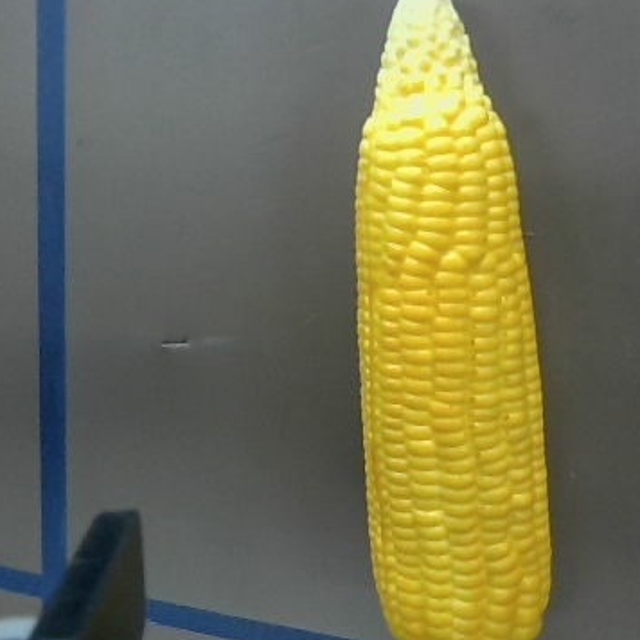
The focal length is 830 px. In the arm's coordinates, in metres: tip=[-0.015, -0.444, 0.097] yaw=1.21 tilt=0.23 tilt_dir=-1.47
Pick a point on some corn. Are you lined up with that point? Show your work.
Corn: pixel (446, 328)
Spot straight below the gripper: (417, 410)
Gap right in the image ≈ 0.007 m
Gap up in the image ≈ 0.022 m
Image right, in the arm's axes = (cos(yaw), sin(yaw)) = (cos(1.21), sin(1.21)) = (0.353, 0.936)
Image up, in the arm's axes = (-sin(yaw), cos(yaw)) = (-0.936, 0.353)
Move = gap right · image right + gap up · image up = 0.007 · (0.353, 0.936) + 0.022 · (-0.936, 0.353) = (-0.018, 0.014) m
Target = tip + move = (-0.015, -0.444) + (-0.018, 0.014) = (-0.033, -0.430) m
Length of the move = √((-0.018)² + 0.014²) = 0.023 m
Lined up (within 0.02 m)? 0.023 ≥ 0.02, so no
